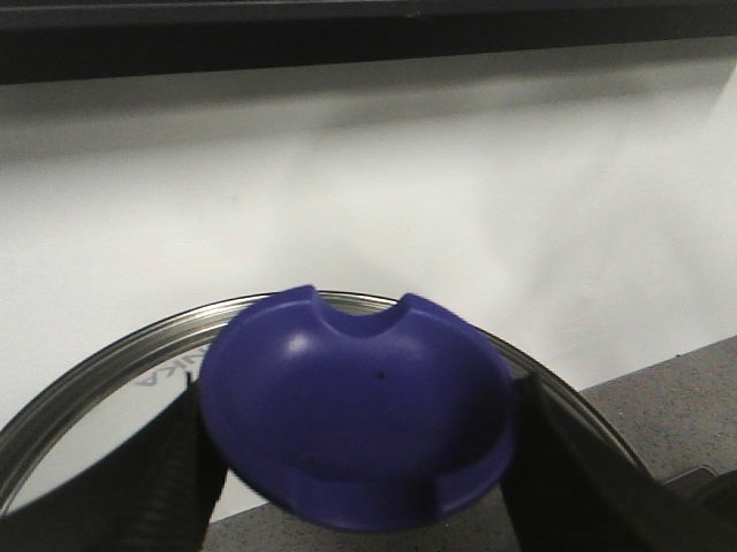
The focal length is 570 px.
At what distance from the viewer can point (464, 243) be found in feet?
1.207

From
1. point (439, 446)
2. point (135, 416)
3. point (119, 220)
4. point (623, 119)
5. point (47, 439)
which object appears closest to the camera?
point (439, 446)

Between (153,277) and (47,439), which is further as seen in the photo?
(153,277)

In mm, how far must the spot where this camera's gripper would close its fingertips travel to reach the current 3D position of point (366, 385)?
6

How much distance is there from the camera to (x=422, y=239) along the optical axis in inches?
13.84

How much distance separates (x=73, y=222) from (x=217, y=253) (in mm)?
68

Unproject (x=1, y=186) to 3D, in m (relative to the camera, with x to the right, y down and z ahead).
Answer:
(-0.154, -0.028, 0.241)

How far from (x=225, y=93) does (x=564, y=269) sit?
276 mm

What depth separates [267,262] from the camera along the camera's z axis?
1.023 feet

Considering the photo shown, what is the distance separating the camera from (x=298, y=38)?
0.666ft

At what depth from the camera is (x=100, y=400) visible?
16.6 cm

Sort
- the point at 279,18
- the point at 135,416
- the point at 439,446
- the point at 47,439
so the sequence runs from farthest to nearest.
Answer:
the point at 135,416, the point at 279,18, the point at 47,439, the point at 439,446

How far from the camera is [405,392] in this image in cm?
11.6

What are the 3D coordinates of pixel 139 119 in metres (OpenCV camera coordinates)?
(-0.102, -0.060, 0.253)

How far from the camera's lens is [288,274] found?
12.60 inches

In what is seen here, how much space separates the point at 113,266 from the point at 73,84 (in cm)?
8.5

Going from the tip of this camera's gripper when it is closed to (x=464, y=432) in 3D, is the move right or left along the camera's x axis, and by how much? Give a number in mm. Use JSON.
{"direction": "right", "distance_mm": 18}

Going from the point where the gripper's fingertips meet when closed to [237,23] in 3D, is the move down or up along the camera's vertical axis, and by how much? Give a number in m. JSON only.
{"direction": "up", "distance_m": 0.110}

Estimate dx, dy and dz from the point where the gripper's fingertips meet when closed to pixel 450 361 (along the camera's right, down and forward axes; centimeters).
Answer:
(1.8, -1.0, 0.3)

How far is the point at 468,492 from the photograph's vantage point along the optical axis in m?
0.090

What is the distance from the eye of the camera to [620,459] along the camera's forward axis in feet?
0.271

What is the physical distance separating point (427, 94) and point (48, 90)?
0.594 feet

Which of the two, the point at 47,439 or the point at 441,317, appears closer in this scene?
the point at 441,317

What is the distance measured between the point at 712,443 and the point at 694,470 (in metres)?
0.038

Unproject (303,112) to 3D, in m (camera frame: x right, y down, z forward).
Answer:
(-0.033, -0.071, 0.285)

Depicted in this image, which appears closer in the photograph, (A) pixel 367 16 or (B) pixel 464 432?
(B) pixel 464 432

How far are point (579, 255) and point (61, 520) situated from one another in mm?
405
